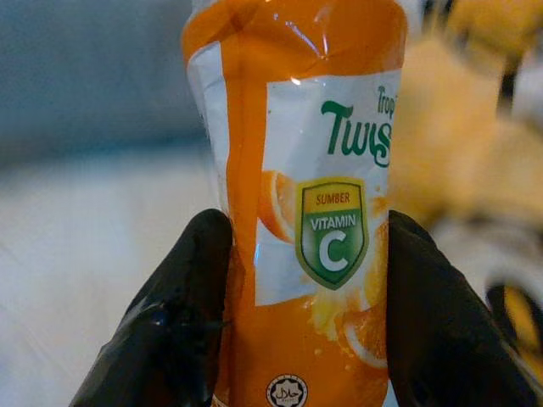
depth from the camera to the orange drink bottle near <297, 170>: 7 centimeters
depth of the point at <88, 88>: 20 centimeters
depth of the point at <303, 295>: 7 centimeters
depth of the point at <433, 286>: 7 centimeters
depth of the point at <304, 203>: 7 centimeters
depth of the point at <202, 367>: 7 centimeters
